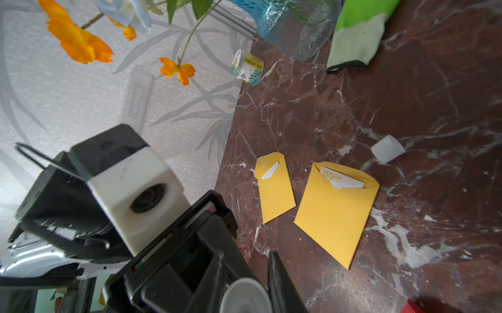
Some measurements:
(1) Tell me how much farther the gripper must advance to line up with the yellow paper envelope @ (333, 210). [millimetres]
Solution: 140 mm forward.
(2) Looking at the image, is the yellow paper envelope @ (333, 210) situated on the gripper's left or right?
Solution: From what I can see, right.
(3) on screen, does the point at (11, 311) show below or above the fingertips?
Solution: In the 2D image, the point at (11, 311) is below the fingertips.
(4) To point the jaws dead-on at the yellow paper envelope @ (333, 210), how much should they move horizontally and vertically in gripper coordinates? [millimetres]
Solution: It's 130 mm right and 95 mm down in the gripper's frame.
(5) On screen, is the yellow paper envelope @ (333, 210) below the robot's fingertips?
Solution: No.
